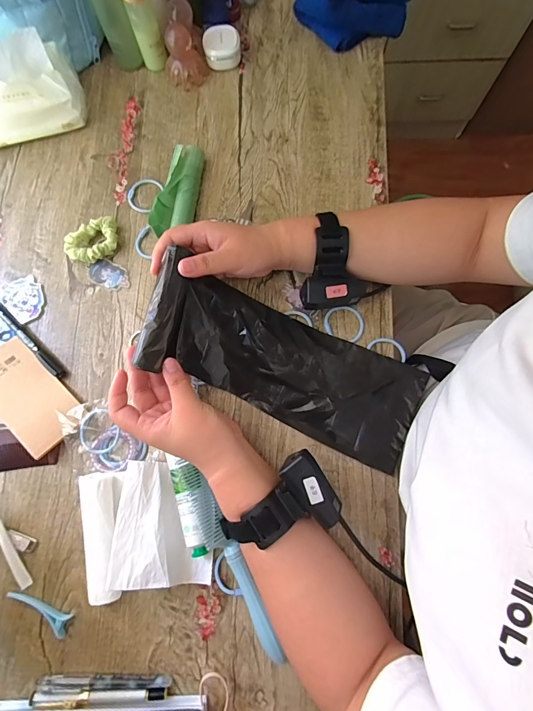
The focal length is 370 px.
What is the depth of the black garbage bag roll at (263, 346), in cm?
40.7
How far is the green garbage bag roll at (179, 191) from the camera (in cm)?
46.2
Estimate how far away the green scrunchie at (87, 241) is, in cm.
46.3
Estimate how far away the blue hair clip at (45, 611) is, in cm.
37.8
